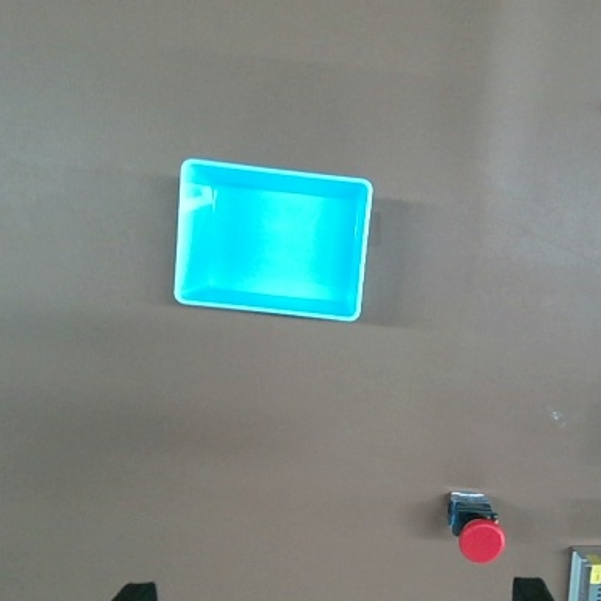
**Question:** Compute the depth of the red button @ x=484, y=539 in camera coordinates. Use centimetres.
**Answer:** 50.1 cm

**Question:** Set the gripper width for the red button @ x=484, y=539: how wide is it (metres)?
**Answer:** 0.039 m

